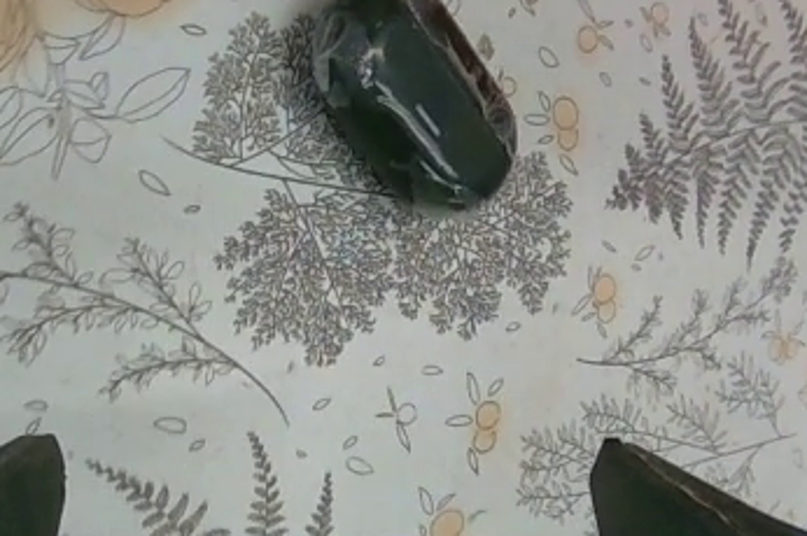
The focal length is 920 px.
Lining my fingers up with the glossy black pebble-shaped case at pixel (413,99) takes a sideways move of two centimetres right.
Moving straight along its axis, the tool tip reaches the level of the glossy black pebble-shaped case at pixel (413,99) after eleven centimetres.
